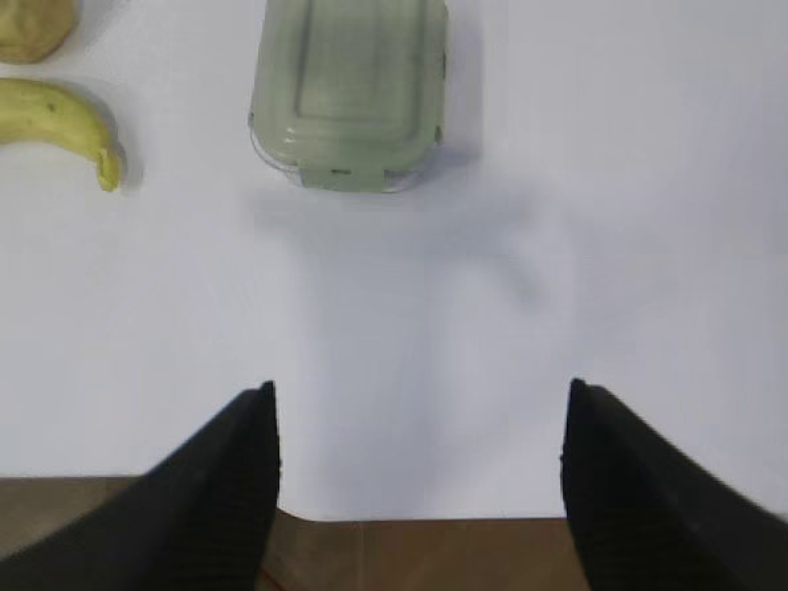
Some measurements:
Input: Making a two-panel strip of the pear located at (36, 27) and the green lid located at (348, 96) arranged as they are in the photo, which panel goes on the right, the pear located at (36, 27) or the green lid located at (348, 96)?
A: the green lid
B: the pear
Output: A: the green lid
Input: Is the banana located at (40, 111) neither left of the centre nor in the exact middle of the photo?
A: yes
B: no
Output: B: no
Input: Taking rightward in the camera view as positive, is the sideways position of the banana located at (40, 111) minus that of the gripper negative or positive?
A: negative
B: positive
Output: A: negative
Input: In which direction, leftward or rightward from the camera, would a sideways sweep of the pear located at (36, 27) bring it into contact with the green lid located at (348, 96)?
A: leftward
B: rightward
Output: B: rightward
